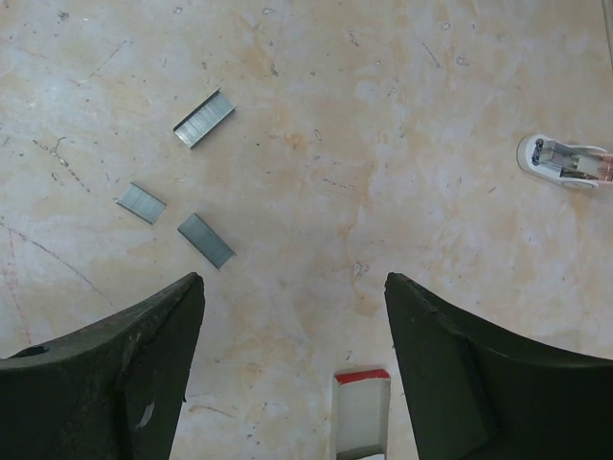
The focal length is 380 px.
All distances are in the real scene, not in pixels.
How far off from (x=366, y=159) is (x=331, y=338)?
0.115 meters

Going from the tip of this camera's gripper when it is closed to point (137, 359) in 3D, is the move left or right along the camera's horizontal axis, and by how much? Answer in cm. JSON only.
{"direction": "left", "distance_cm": 3.7}

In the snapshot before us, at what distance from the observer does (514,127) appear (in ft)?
0.889

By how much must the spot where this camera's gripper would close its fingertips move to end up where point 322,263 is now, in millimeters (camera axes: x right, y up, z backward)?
(13, 2, -82)

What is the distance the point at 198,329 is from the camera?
144mm

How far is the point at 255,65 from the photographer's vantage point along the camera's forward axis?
0.668 ft

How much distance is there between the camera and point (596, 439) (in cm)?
5.1

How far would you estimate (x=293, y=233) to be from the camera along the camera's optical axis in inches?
8.75

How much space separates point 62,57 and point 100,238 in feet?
0.283

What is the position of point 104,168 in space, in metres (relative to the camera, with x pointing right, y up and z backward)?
(-0.100, 0.032, -0.184)

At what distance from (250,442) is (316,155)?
0.585 ft

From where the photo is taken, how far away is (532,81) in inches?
10.68

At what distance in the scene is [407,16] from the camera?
0.759 feet

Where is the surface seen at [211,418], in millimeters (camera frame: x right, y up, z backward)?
(-56, -108, -218)

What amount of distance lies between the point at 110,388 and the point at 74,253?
0.436 feet

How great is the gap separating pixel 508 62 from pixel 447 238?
131mm

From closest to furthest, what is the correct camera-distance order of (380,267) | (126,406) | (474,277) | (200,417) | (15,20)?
1. (126,406)
2. (15,20)
3. (200,417)
4. (380,267)
5. (474,277)

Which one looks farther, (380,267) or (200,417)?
(380,267)

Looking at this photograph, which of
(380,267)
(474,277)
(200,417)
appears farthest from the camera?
(474,277)

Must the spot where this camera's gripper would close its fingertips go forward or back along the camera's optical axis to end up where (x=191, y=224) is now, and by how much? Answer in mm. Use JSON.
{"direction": "forward", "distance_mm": 52}

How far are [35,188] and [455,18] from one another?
26.4 centimetres

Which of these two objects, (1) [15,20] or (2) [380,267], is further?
(2) [380,267]

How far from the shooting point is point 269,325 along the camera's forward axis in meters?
0.223

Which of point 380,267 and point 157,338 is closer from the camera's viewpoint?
point 157,338

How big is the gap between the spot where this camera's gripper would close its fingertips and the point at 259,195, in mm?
79

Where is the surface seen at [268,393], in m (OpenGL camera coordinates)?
(-0.023, -0.098, -0.228)

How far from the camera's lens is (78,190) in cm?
18.2
